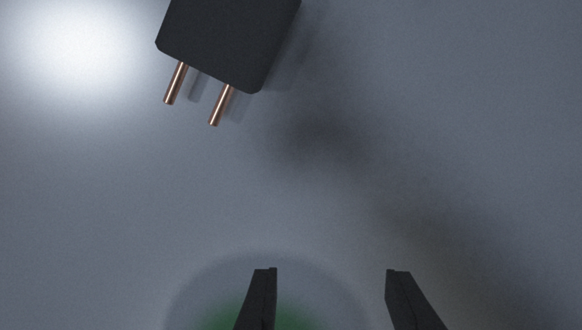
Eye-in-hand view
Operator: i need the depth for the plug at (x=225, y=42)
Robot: approximately 0.157 m
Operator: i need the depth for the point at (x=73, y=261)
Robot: approximately 0.207 m
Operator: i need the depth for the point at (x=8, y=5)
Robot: approximately 0.180 m
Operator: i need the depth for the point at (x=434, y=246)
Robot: approximately 0.199 m
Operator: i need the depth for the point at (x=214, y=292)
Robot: approximately 0.208 m
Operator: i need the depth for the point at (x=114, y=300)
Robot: approximately 0.211 m
